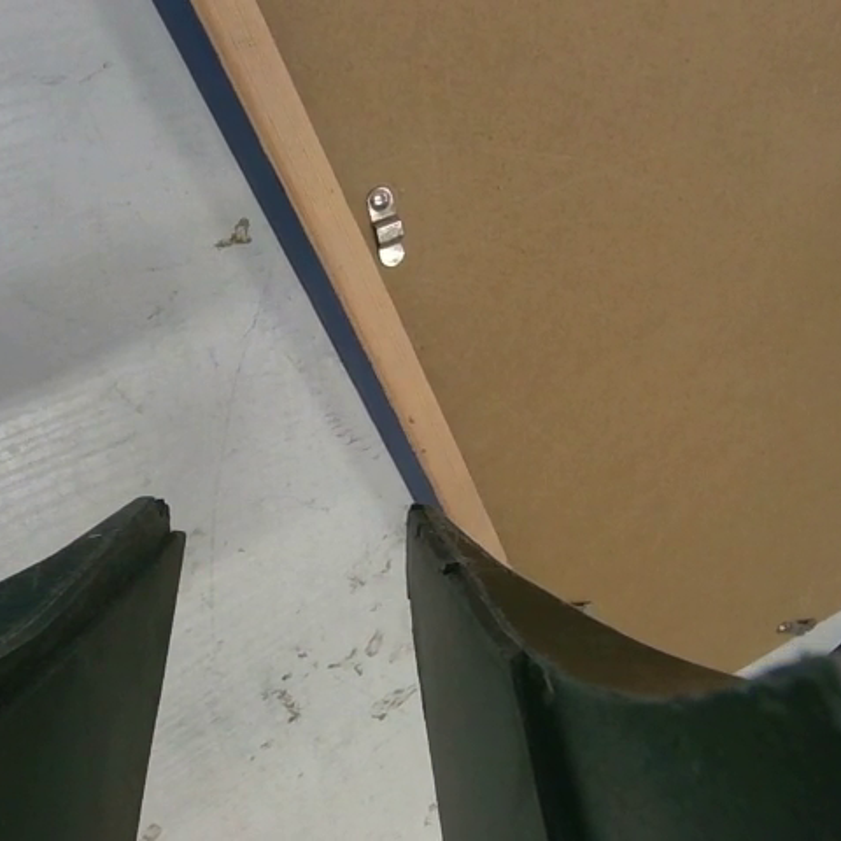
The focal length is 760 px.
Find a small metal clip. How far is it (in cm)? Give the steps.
Position in the image: (386, 223)
Edges: (378, 186), (395, 265)
Apparent size = √((395 − 378)² + (265 − 186)²) = 81 px
Physical size ≈ 2.3 cm
Depth = focal length × physical size / apparent size = 760 × 2.3 / 81 = 21.6 cm
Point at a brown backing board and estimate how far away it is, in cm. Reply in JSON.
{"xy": [722, 289], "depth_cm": 29.3}
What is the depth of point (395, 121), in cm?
21.2
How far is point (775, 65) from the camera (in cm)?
26.8
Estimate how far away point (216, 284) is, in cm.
20.7
